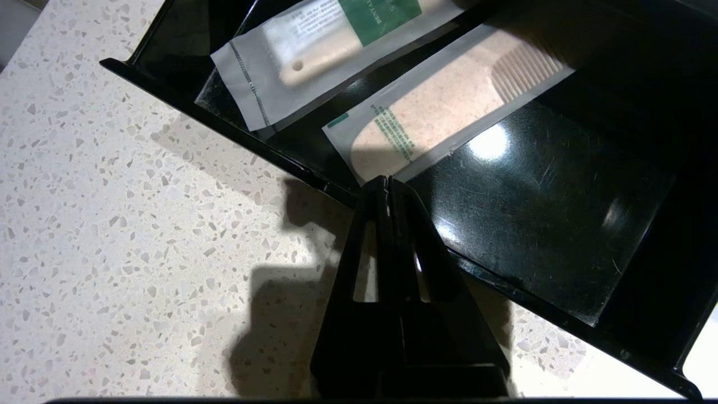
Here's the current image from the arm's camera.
- Tell me if the comb would slide into a 0.07 meters opening without touching the sides. Format: JSON
- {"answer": true}
- longest dimension the comb
[m] Format: JSON
- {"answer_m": 0.088}
- Which one is closer up, the green label or the speckled worktop? Format: JSON
- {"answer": "green label"}
